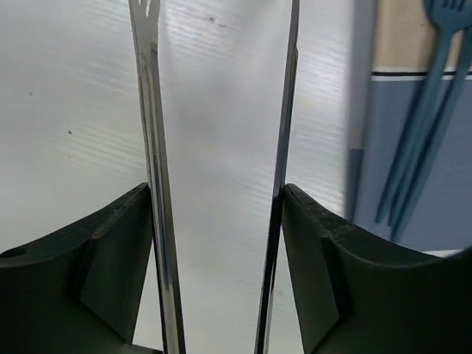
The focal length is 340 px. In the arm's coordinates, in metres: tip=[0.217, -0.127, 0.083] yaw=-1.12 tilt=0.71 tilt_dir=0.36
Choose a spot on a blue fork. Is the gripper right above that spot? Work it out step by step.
Blue fork: at (436, 72)
Going straight down, the gripper lands at: (214, 158)
Offset right in the picture ≈ 0.139 m
Offset up in the picture ≈ 0.055 m
Picture right, in the arm's axes = (cos(yaw), sin(yaw)) = (cos(-1.12), sin(-1.12)) = (0.436, -0.900)
Picture up, in the arm's axes = (-sin(yaw), cos(yaw)) = (0.900, 0.436)
Move = offset right × picture right + offset up × picture up = 0.139 × (0.436, -0.900) + 0.055 × (0.900, 0.436) = (0.110, -0.101) m
New position = tip + move = (0.217, -0.127) + (0.110, -0.101) = (0.327, -0.228) m
Length of the move = √(0.110² + (-0.101)²) = 0.149 m
Lined up (within 0.02 m)? 0.149 ≥ 0.02, so no
